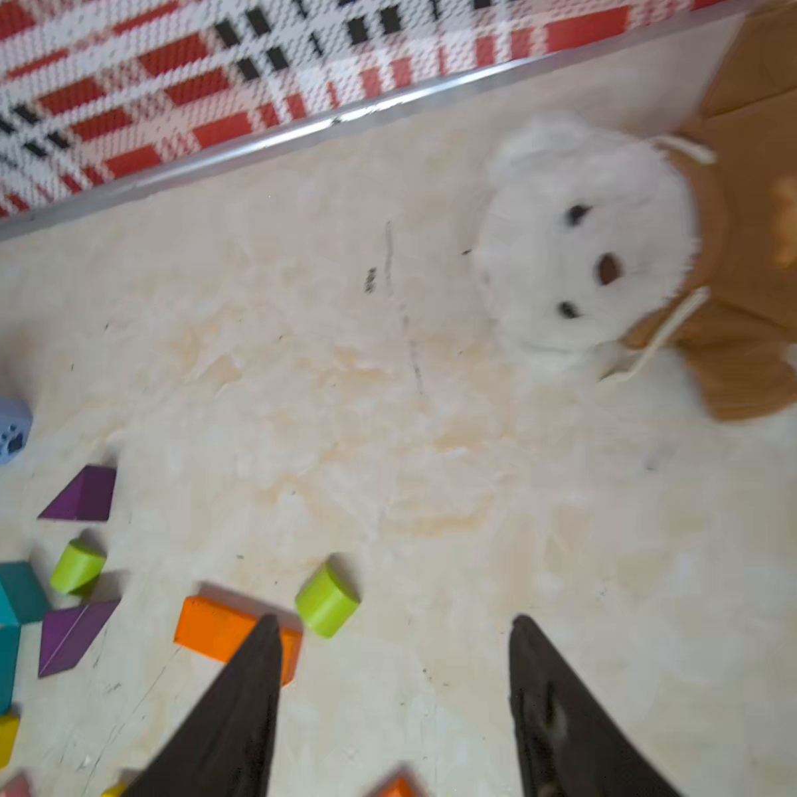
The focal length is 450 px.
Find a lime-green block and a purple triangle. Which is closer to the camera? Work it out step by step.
Lime-green block: pixel (327, 602), depth ≈ 28.8 cm
Purple triangle: pixel (70, 626), depth ≈ 32.4 cm
Comparison: 28.8 < 32.4
Closer: lime-green block
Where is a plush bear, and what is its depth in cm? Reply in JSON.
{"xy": [752, 234], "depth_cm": 21.8}
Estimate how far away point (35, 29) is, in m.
0.37
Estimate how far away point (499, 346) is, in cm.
31.8
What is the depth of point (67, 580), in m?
0.34
